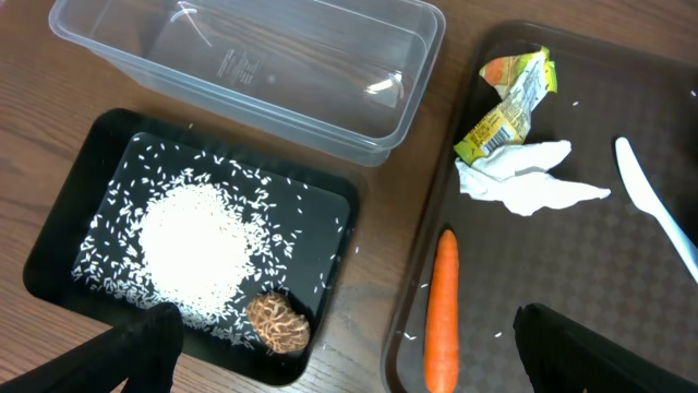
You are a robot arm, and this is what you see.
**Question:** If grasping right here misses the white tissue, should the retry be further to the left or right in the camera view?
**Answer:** right

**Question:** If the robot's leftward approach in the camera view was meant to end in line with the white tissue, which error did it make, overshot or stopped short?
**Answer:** overshot

